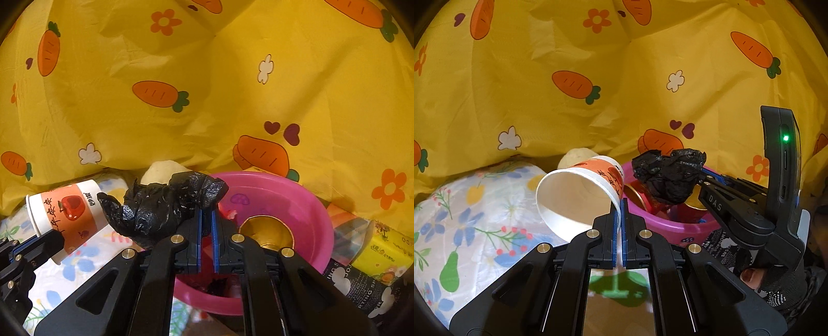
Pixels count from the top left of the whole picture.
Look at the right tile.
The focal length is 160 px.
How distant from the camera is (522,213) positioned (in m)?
0.249

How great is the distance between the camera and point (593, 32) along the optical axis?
0.336 metres

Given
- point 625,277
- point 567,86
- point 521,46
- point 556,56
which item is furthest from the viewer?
point 567,86

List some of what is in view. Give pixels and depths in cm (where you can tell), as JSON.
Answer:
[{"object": "crumpled black plastic bag", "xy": [669, 176], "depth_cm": 18.9}, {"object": "pink basin", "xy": [672, 227], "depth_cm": 17.8}, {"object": "yellow carrot-print cloth", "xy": [621, 77], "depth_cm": 48.4}, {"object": "floral cloth", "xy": [474, 219]}, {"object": "paper cup", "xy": [579, 196]}]

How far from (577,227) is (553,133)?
35.8 centimetres

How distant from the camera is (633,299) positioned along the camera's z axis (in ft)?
0.490

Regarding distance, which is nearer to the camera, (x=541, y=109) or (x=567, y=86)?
(x=541, y=109)

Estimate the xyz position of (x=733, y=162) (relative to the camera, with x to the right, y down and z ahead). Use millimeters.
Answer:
(338, -7, 378)

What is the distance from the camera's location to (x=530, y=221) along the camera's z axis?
0.241 m

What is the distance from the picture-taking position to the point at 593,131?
553 mm

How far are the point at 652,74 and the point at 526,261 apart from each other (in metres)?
0.523

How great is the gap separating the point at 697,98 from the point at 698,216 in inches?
12.23

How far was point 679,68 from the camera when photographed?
14.66 inches

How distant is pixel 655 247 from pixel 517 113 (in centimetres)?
38.5

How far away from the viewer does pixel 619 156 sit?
0.594m

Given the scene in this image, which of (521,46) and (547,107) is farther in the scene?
(547,107)

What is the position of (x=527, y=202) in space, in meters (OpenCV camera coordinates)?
(-0.184, 0.076, 0.272)

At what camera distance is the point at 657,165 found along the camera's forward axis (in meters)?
0.200
